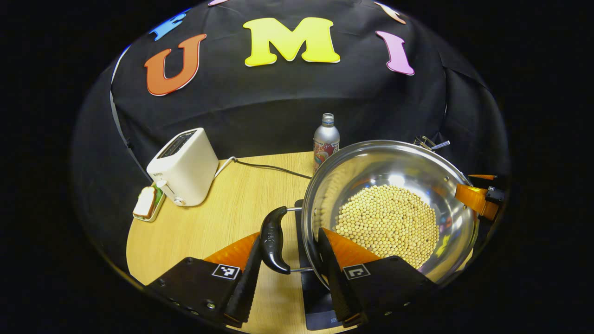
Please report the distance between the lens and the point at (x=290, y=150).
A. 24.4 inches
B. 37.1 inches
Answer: A.
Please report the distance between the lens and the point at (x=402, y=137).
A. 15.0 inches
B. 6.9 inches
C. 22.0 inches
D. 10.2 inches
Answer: C.
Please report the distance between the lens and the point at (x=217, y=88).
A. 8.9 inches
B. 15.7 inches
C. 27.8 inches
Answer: B.
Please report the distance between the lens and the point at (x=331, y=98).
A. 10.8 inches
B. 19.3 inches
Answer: B.
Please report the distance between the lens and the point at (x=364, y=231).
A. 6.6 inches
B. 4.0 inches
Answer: A.
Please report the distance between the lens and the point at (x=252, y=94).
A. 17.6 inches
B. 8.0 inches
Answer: A.
